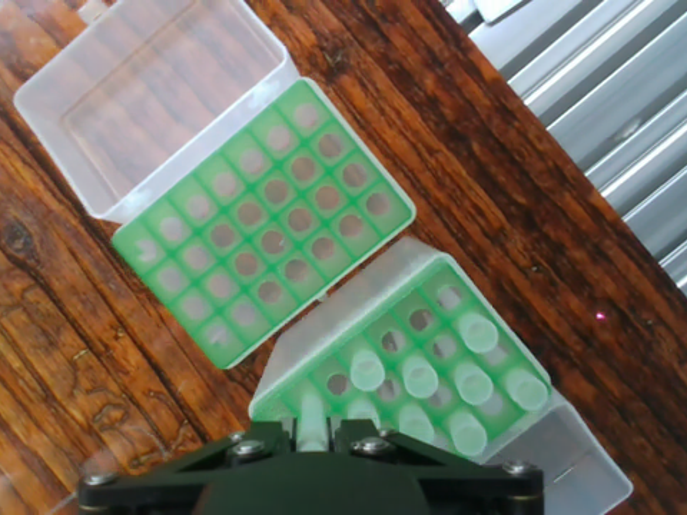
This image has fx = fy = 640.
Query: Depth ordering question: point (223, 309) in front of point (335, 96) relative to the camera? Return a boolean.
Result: True
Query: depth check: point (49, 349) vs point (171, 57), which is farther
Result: Point (49, 349).
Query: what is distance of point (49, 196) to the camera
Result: 44.0 centimetres.
